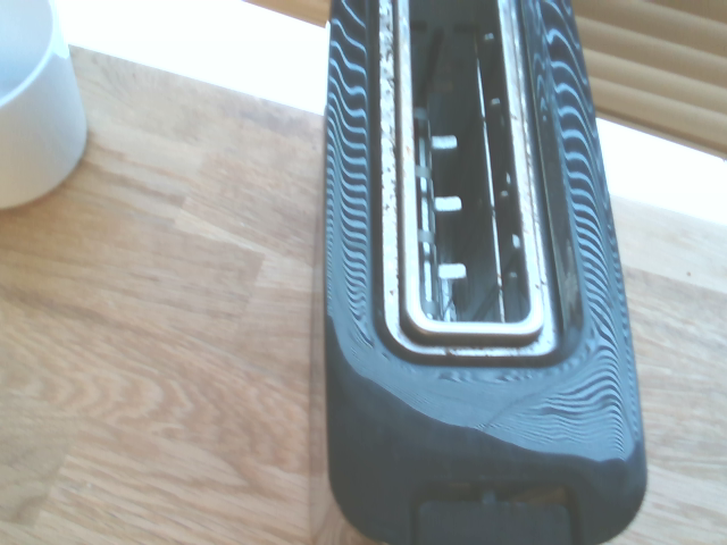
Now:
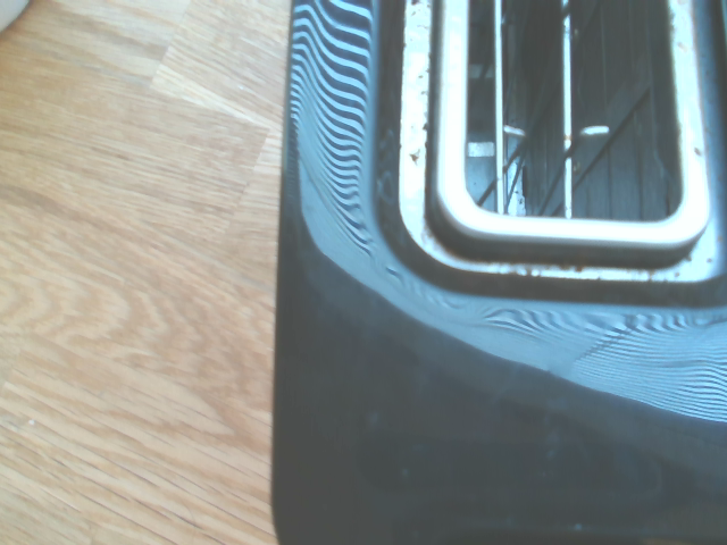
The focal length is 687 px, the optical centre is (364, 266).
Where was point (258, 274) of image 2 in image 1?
[262, 362]
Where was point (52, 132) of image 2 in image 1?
[98, 262]
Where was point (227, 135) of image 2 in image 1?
[233, 260]
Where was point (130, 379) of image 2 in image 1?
[166, 447]
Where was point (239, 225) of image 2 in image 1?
[244, 326]
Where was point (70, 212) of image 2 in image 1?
[115, 322]
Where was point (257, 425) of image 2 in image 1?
[265, 476]
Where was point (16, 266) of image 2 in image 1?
[73, 365]
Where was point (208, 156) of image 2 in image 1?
[219, 275]
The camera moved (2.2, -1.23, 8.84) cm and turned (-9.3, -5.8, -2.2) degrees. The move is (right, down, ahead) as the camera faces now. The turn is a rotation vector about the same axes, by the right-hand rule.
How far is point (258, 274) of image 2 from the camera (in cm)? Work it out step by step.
In image 1: (262, 362)
Lens distortion: small
Corrected for the turn = (262, 362) rotated by (9.3, 5.8, 2.2) degrees = (332, 247)
Disparity in x = 332 - 258 = 74 px
Pixels from centre = 332 - 364 = -32 px
Depth = (focal length × move right - pixels from centre × move ahead) / disparity = (687 × 2.2 - (-32) × 8.84) / 74 = (1511.4 - (-282.88)) / 74 = 1794.28 / 74 = 24.2 cm
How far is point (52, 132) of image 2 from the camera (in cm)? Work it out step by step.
In image 1: (98, 262)
Lens distortion: small
Corrected for the turn = (98, 262) rotated by (9.3, 5.8, 2.2) degrees = (174, 143)
Disparity in x = 174 - 52 = 122 px
Pixels from centre = 174 - 364 = -190 px
Depth = (focal length × move right - pixels from centre × move ahead) / disparity = (687 × 2.2 - (-190) × 8.84) / 122 = (1511.4 - (-1679.6)) / 122 = 3191 / 122 = 26.2 cm
